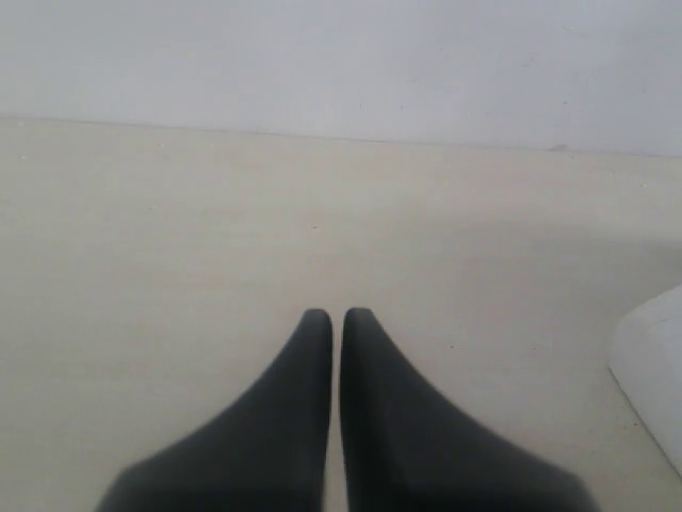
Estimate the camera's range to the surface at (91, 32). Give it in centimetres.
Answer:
62.6 cm
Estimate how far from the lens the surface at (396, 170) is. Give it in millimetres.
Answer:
648 mm
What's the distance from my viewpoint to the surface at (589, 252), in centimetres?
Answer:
52.0 cm
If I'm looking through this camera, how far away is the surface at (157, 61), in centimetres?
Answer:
64.7 cm
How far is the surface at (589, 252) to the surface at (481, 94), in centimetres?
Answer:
27.2 cm
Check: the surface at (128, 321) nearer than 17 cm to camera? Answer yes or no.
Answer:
No
